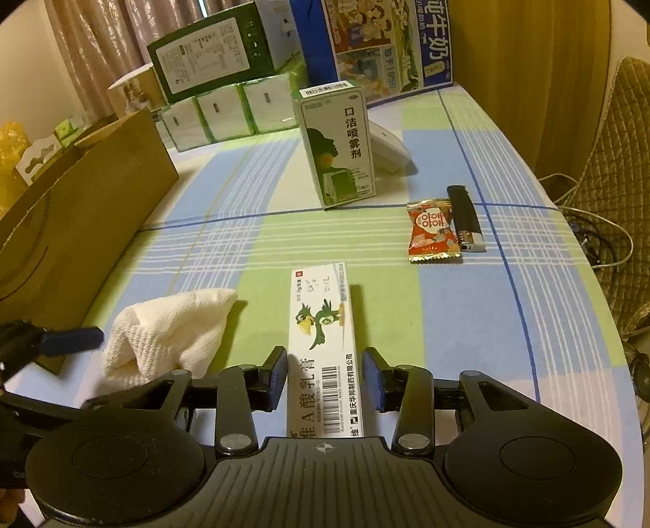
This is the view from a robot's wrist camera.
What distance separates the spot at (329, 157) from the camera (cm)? I'd say 25.2 cm.
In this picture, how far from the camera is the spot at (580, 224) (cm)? Close to 57.4 cm.
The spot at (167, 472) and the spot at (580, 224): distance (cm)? Around 89.6 cm, point to point.
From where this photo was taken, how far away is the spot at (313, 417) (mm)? Depth: 120 mm.
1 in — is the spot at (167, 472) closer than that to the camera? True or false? False.
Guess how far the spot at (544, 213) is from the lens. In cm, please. Roughly 24.2 cm from the viewpoint.
